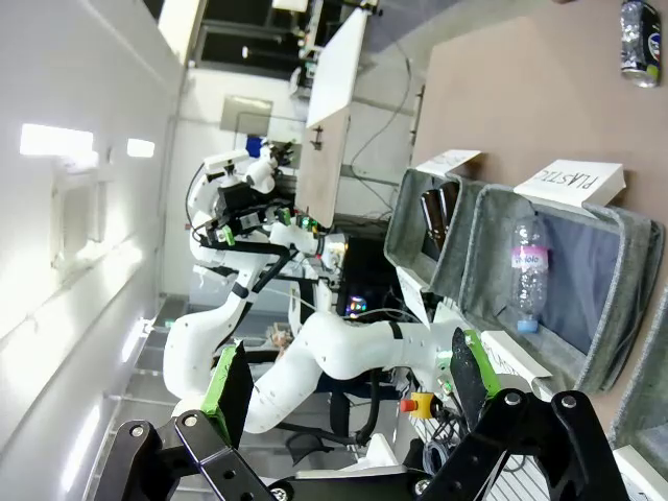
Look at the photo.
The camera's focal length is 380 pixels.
Input: What distance is the point at 542,258 from the camera at?
Options: 49.6 cm | 79.2 cm
Output: 49.6 cm
Input: The point at 542,258 to the point at 395,234, how far?
Options: 24.5 cm | 78.6 cm | 43.9 cm | 140.8 cm
Output: 43.9 cm
Input: How far does the camera sit from the point at 434,118?
Options: 126.1 cm | 89.0 cm
Output: 89.0 cm
Input: I wonder if the point at 45,316 is further away from the camera than the point at 119,95.
Options: No | Yes
Output: No
Input: How far is the point at 119,95 from the point at 654,261?
Options: 407.8 cm | 232.1 cm | 716.4 cm
Output: 407.8 cm
Input: the depth at the point at 395,234?
Options: 150.5 cm | 251.3 cm | 90.1 cm
Output: 90.1 cm
Input: Kindly provide the distance between the point at 45,316 and the point at 90,51.
Options: 73.2 cm | 205.5 cm | 43.7 cm | 122.6 cm
Output: 205.5 cm
